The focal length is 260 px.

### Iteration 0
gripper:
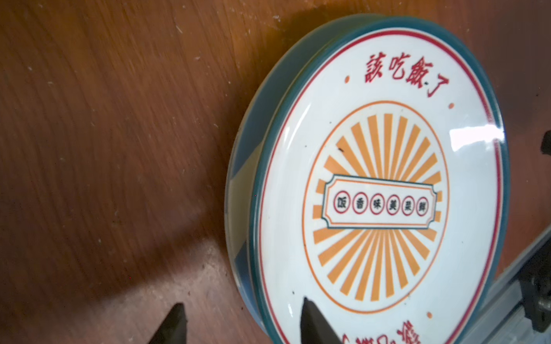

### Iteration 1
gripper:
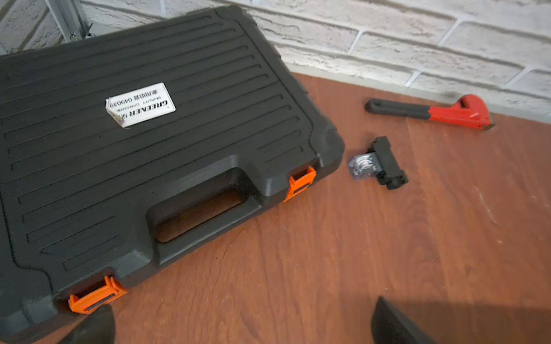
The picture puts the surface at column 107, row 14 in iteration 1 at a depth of 41 centimetres.
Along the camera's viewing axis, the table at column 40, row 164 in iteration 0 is 10 centimetres out.
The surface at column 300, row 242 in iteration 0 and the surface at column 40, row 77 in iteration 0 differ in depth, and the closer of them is the surface at column 40, row 77 in iteration 0.
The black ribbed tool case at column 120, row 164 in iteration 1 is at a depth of 24 centimetres.
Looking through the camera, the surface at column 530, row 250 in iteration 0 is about 31 centimetres away.
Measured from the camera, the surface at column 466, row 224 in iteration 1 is 41 centimetres away.
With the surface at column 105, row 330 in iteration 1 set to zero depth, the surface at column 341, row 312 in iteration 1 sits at 23 centimetres.
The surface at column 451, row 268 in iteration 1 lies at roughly 38 centimetres from the camera.
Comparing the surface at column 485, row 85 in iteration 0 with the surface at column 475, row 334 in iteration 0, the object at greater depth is the surface at column 475, row 334 in iteration 0.
